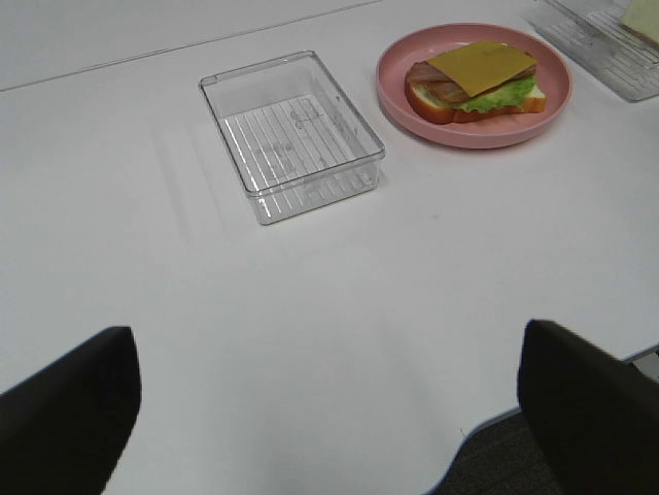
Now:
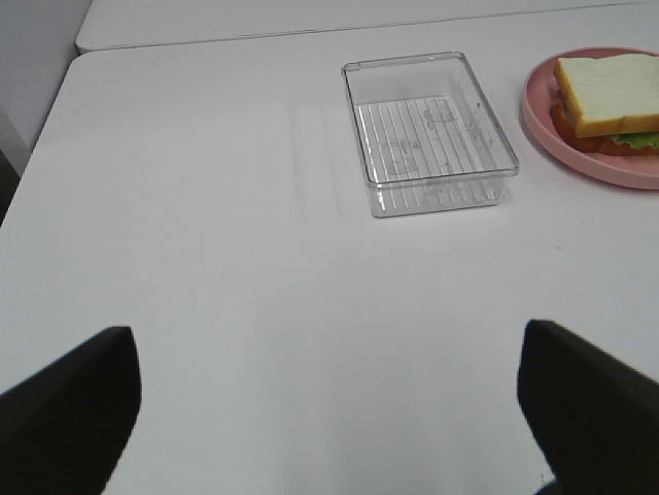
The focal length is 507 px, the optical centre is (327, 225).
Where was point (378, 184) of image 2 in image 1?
[259, 192]
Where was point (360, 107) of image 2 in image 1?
[227, 120]
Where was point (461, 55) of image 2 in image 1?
[312, 53]
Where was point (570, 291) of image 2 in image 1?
[453, 253]
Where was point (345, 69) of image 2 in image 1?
[202, 84]
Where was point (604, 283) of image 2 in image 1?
[480, 239]
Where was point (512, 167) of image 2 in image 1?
[379, 151]
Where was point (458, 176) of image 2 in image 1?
[333, 169]
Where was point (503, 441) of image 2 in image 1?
[420, 409]
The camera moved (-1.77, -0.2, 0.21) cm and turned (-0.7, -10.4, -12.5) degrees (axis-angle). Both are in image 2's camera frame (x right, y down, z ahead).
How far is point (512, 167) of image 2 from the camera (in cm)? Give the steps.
Same point in image 1: (379, 151)
Lens distortion: small
Corrected for the turn = (379, 151) rotated by (0.7, 10.4, 12.5) degrees = (491, 166)
Disparity in x = 491 - 512 = -21 px
Pixels from centre = 491 - 327 = 164 px
Depth = (focal length * move right - pixels from centre * move ahead) / disparity = (507 * (-1.77) - 164 * 0.21) / (-21) = (-897.39 - 34.44) / (-21) = -931.83 / (-21) = 44.4 cm
